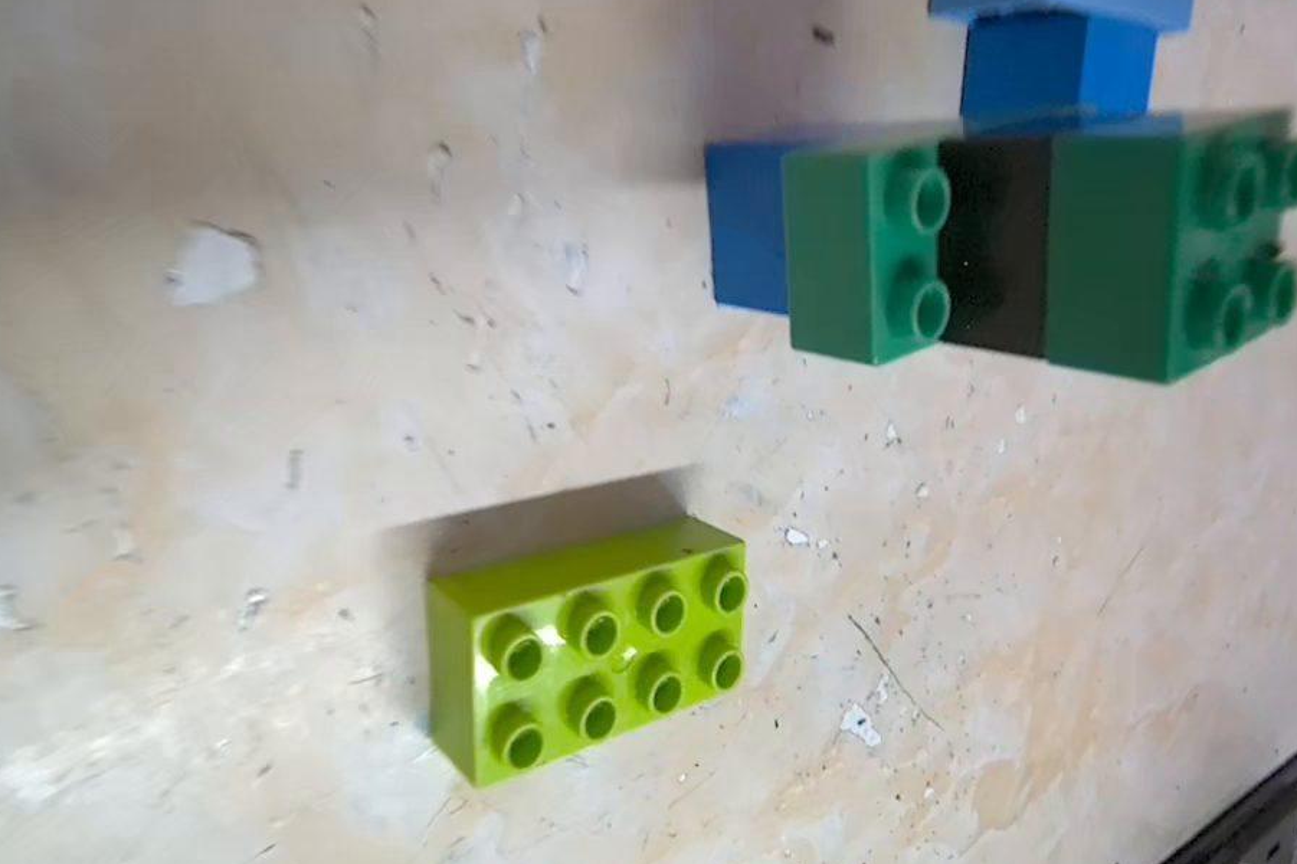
**Now find how far the small dark green square brick at x=865, y=200 is from the lime brick at x=588, y=638.**
Approx. 8.7 centimeters

**Could you tell me the width of the small dark green square brick at x=865, y=200?**
Approx. 2.4 centimeters

**Of the small dark green square brick at x=865, y=200 and the lime brick at x=588, y=638, which lies nearer to the camera?**
The small dark green square brick

